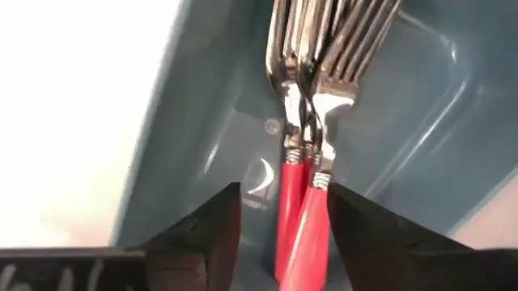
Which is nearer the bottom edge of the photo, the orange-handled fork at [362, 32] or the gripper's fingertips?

The gripper's fingertips

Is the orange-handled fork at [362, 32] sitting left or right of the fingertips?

Right

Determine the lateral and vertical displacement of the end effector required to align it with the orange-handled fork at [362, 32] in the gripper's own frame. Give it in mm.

36 millimetres to the right, 64 millimetres up

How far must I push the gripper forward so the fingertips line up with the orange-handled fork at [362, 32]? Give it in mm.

34 millimetres

